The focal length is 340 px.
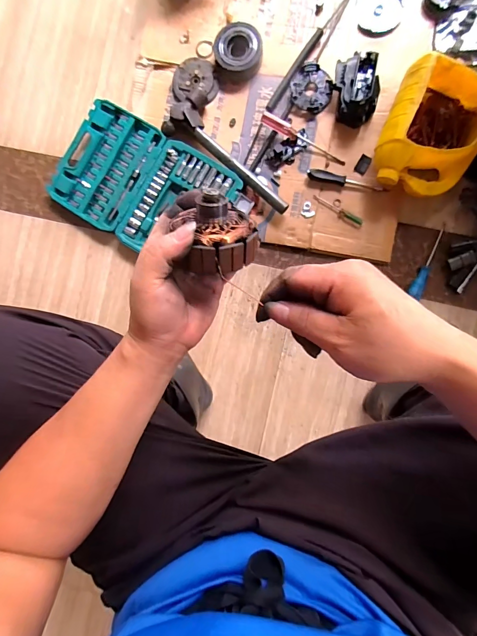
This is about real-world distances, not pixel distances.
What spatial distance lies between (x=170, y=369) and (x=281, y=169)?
0.589 m

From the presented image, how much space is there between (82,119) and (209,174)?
0.365 metres

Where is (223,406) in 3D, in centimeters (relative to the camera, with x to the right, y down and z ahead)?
(-3.3, 19.7, 76.0)

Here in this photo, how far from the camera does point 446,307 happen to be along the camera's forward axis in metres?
0.711

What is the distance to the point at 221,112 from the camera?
771 mm

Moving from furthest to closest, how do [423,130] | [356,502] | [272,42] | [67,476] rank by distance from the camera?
[272,42] → [423,130] → [356,502] → [67,476]

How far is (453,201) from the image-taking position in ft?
2.369

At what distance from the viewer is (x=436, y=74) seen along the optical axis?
62.4 centimetres

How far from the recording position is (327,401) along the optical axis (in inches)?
29.44

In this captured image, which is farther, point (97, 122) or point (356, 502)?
point (97, 122)

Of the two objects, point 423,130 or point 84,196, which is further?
point 84,196

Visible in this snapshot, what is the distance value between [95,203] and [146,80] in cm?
30.9

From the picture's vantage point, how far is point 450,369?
0.205 m

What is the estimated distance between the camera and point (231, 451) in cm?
43.5

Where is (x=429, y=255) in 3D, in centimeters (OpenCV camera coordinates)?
(40.6, -13.3, 72.4)

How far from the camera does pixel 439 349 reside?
0.674 ft

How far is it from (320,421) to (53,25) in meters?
1.155

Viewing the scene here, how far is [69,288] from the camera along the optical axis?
812mm

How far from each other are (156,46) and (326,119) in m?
0.434

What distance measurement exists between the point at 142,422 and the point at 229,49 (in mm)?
805

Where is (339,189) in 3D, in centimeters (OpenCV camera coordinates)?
(21.4, -27.4, 72.6)

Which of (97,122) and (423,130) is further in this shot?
(97,122)

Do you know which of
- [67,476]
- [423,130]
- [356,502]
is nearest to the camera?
[67,476]
